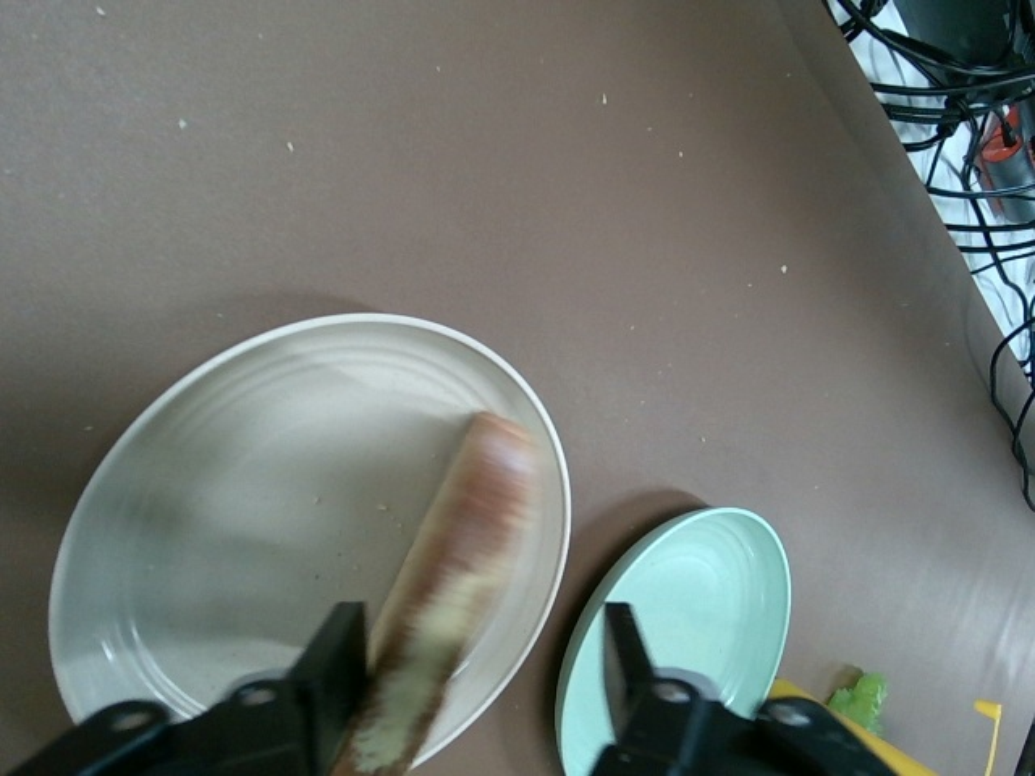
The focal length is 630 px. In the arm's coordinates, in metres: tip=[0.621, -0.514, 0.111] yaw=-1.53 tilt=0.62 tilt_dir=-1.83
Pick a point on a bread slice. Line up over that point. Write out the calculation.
Bread slice: at (461, 552)
Spot straight below the gripper: (472, 620)
Error right in the picture ≈ 0.004 m
Error up in the picture ≈ 0.015 m
Picture right, in the arm's axes = (cos(yaw), sin(yaw)) = (cos(-1.53), sin(-1.53)) = (0.041, -0.999)
Picture up, in the arm's axes = (-sin(yaw), cos(yaw)) = (0.999, 0.041)
Move = error right × picture right + error up × picture up = 0.004 × (0.041, -0.999) + 0.015 × (0.999, 0.041) = (0.015, -0.003) m
New position = tip + move = (0.621, -0.514) + (0.015, -0.003) = (0.636, -0.517) m
Distance to move = √(0.015² + (-0.003)²) = 0.015 m
Lined up to begin with (within 0.02 m)? 0.015 < 0.02, so yes
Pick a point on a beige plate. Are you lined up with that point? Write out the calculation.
Beige plate: at (243, 485)
Spot straight below the gripper: (472, 620)
Error right in the picture ≈ -0.037 m
Error up in the picture ≈ 0.012 m
Picture right, in the arm's axes = (cos(yaw), sin(yaw)) = (cos(-1.53), sin(-1.53)) = (0.041, -0.999)
Picture up, in the arm's axes = (-sin(yaw), cos(yaw)) = (0.999, 0.041)
Move = error right × picture right + error up × picture up = -0.037 × (0.041, -0.999) + 0.012 × (0.999, 0.041) = (0.010, 0.037) m
New position = tip + move = (0.621, -0.514) + (0.010, 0.037) = (0.631, -0.477) m
Distance to move = √(0.010² + 0.037²) = 0.038 m
Lined up (within 0.02 m)? 0.038 ≥ 0.02, so no
